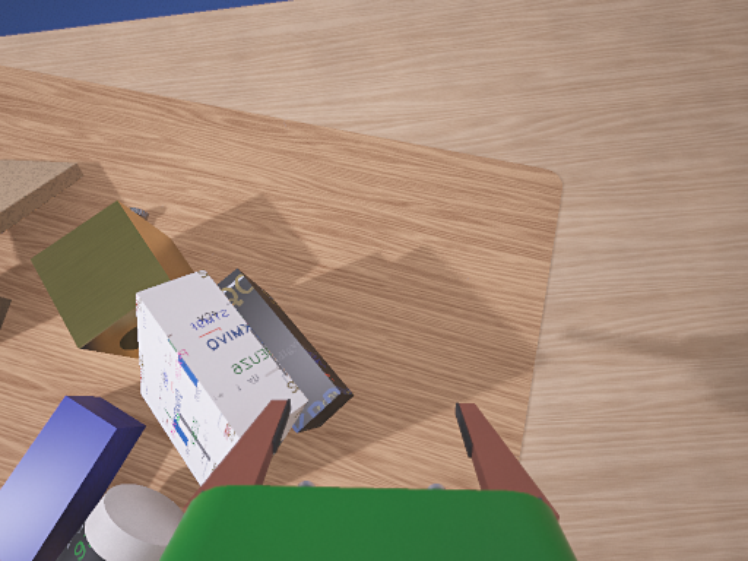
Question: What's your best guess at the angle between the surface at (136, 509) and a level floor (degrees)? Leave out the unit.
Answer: 90

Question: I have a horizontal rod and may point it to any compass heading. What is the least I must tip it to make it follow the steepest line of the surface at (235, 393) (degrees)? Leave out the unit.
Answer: 36

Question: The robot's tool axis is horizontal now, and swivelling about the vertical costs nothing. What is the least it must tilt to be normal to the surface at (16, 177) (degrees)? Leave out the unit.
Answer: 59

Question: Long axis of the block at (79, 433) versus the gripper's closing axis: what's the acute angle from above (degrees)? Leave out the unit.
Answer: 64

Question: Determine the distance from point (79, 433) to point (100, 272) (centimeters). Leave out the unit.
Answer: 10.1

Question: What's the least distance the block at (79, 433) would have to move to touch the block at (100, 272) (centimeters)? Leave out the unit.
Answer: 3.6

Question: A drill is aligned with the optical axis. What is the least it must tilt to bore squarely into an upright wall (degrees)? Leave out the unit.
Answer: 72

